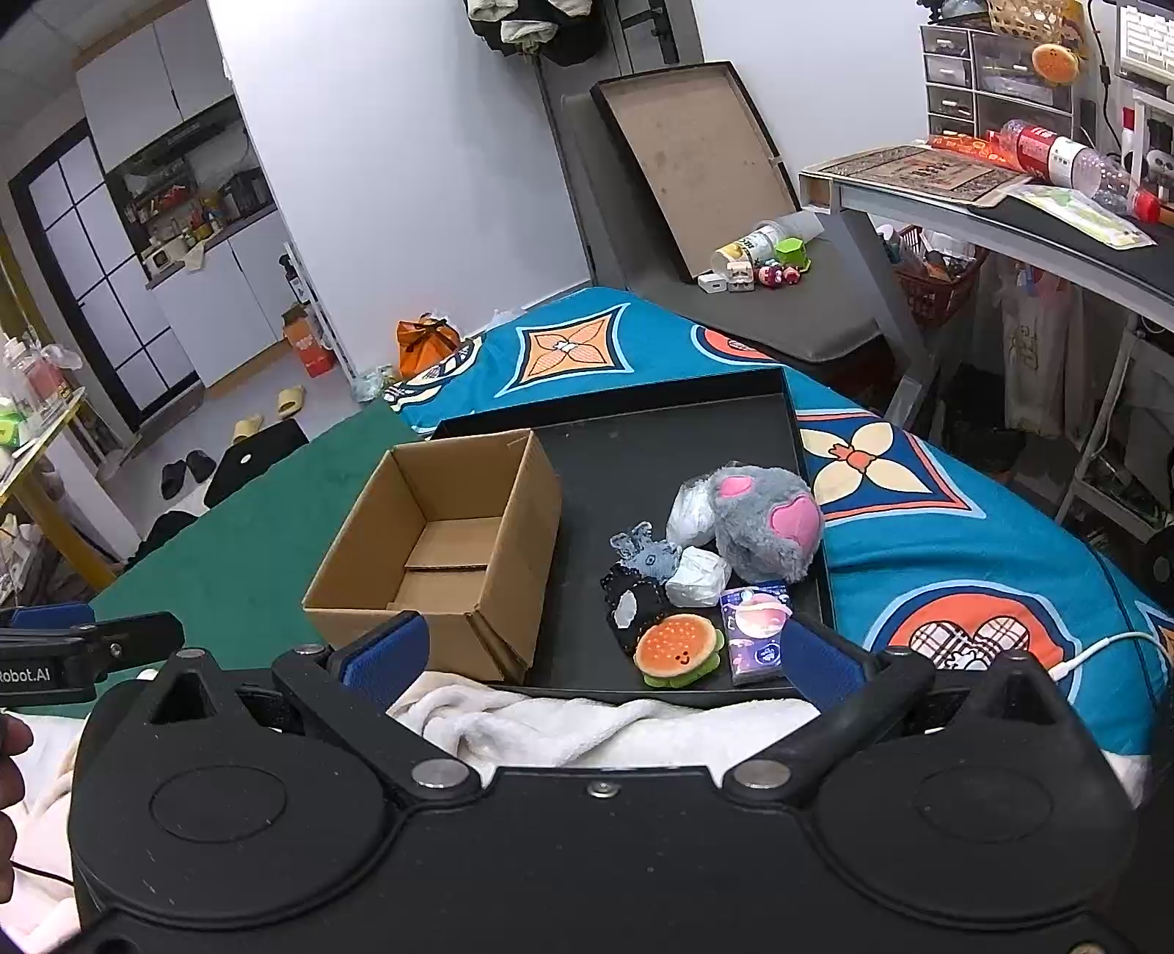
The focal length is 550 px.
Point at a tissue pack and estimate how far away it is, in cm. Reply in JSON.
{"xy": [759, 630], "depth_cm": 35.8}
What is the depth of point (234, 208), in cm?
207.5
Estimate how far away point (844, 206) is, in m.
0.447
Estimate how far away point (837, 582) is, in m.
0.395
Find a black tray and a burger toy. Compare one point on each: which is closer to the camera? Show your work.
Black tray: pixel (660, 456), depth ≈ 53.9 cm
Burger toy: pixel (676, 649), depth ≈ 35.4 cm
Comparison: 35.4 < 53.9
Closer to the camera: burger toy
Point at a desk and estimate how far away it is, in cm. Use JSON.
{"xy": [1028, 213], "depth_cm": 30.6}
